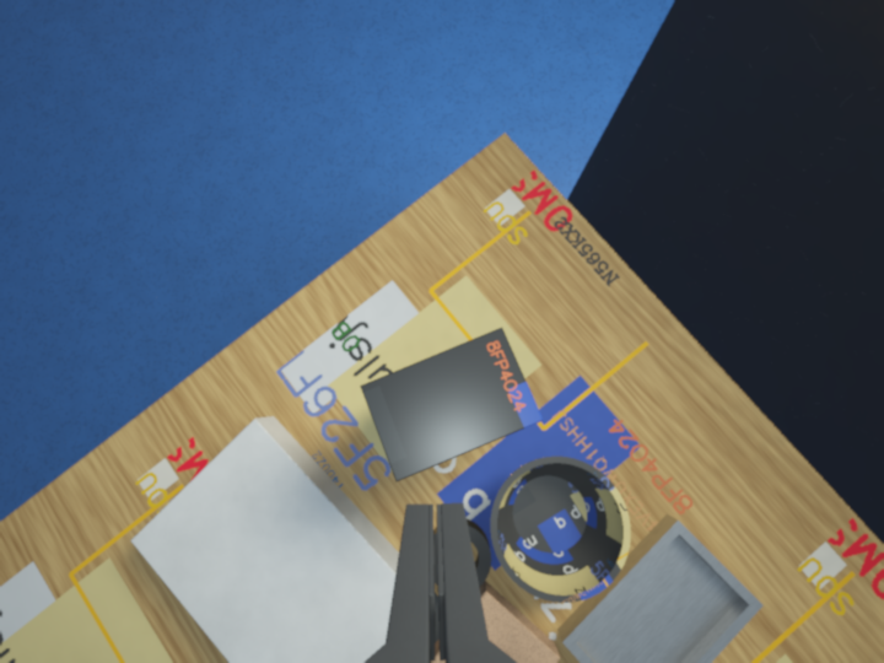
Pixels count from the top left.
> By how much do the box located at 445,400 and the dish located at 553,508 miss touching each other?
3.6 centimetres
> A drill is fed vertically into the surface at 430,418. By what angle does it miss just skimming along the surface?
90 degrees
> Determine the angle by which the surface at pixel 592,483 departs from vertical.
22 degrees
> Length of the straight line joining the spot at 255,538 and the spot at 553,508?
23.5 centimetres
